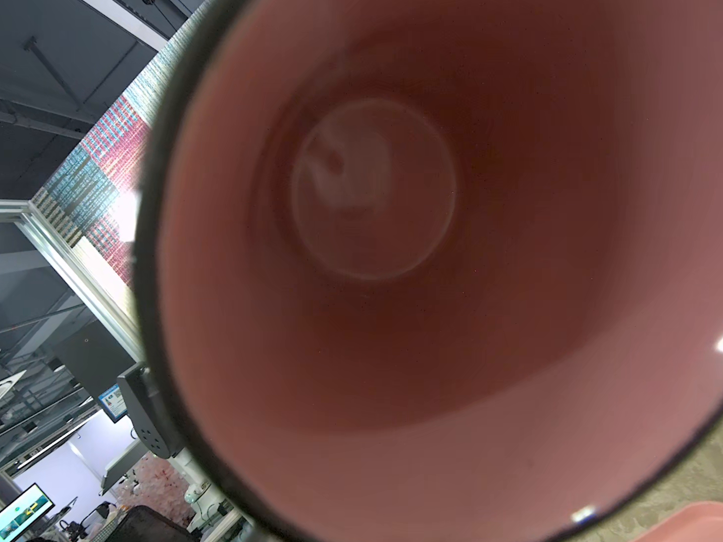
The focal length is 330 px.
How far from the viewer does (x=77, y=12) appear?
212.1 centimetres

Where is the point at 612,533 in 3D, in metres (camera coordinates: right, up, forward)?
(0.255, -0.249, 0.339)

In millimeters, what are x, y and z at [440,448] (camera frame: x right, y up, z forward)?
(14, -29, 60)

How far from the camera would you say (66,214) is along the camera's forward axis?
0.763 meters

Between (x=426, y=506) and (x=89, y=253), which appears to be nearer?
(x=426, y=506)

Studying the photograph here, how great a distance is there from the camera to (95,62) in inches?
95.06

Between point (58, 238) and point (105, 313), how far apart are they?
193 mm

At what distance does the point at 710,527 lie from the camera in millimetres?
286

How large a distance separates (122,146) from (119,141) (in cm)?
1.0

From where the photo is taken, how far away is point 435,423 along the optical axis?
63mm

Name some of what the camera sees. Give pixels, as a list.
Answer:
- mug (518, 378)

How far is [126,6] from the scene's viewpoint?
1.712 metres

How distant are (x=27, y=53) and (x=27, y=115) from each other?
1.207ft

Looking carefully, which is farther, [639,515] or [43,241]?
[43,241]

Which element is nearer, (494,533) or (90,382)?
(494,533)

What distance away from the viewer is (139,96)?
0.706 m

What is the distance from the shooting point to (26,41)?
2032 mm

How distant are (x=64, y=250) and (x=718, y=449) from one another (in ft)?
3.705
